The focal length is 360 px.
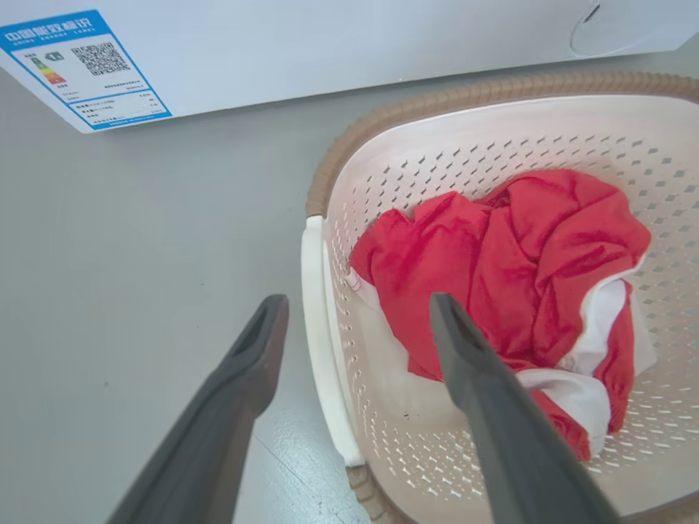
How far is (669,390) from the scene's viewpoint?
233 mm

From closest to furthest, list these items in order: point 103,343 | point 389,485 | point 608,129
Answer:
point 389,485, point 608,129, point 103,343

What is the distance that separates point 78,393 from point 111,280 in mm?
95

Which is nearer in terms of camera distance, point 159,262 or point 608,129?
point 608,129

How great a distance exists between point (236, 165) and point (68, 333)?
0.200 m

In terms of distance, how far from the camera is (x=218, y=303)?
311mm

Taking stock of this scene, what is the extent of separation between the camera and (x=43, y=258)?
304 mm

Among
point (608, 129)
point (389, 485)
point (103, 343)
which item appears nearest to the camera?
point (389, 485)

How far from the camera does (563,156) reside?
0.876 feet

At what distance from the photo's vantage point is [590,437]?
20.6 cm

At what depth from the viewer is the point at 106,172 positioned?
32.2cm

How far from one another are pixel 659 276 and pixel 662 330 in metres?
0.042

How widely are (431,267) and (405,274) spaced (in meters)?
0.022

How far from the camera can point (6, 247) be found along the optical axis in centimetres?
30.2

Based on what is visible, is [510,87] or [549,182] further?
[549,182]

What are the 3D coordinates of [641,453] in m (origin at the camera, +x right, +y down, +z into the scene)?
(0.181, 0.119, 0.201)

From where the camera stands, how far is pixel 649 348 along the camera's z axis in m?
0.262

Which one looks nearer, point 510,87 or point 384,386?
point 510,87

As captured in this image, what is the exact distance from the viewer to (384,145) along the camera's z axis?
23.1 centimetres

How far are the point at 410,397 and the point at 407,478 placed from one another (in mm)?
86

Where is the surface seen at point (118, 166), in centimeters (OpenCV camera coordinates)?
(-20.5, -8.5, 32.4)

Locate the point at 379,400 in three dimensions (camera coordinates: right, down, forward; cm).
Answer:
(2.4, 11.4, 28.6)

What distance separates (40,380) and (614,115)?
1.562 ft
